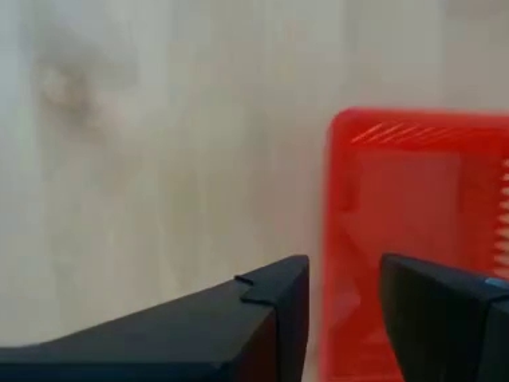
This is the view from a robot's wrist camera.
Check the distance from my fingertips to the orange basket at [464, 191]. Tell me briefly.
Approximately 14.9 centimetres.
